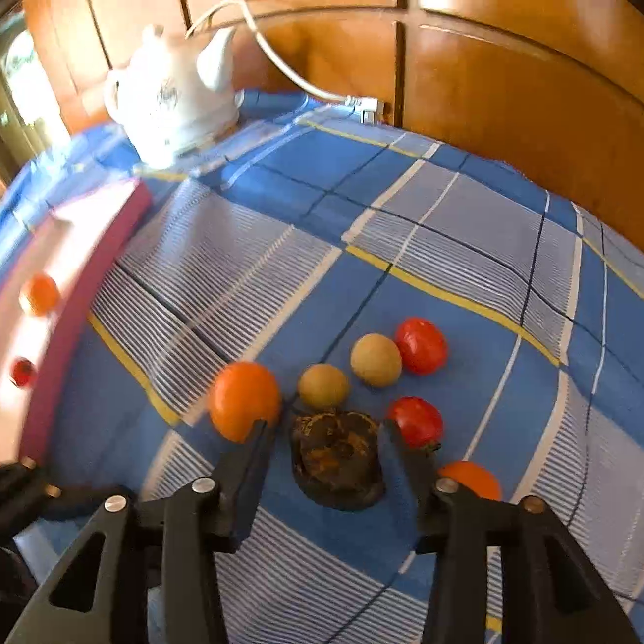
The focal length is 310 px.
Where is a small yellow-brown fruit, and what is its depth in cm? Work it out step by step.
Pixel: (376, 360)
Edge pixels: (375, 333), (375, 387)
Span in pixels = 387 - 333 = 54 px
Real span: about 2.7 cm
Depth = focal length * real span / span in pixels = 310 * 2.7 / 54 = 15.5 cm
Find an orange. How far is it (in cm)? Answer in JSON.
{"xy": [244, 394], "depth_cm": 13.1}
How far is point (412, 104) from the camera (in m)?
0.27
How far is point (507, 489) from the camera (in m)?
0.12
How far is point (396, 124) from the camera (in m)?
0.31
